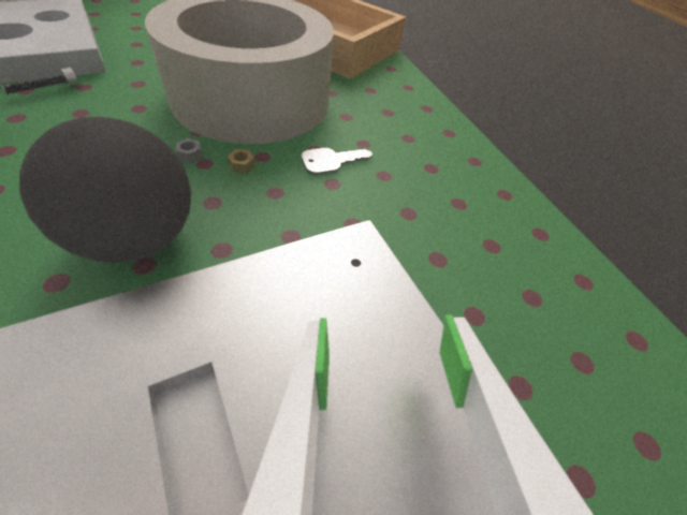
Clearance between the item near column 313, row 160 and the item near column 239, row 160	28 mm
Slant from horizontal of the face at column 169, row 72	89°
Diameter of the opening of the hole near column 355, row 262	5 mm
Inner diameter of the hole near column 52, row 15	23 mm
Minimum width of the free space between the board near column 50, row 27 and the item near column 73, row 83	10 mm
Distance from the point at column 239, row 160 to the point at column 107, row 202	97 mm
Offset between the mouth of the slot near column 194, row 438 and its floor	7 mm
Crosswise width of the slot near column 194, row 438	21 mm
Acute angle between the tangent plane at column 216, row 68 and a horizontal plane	90°
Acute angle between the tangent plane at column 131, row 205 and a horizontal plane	63°
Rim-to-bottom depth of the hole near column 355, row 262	6 mm
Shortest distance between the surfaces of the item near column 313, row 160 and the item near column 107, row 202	69 mm
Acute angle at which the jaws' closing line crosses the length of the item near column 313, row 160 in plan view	20°
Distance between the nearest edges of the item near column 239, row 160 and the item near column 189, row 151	16 mm
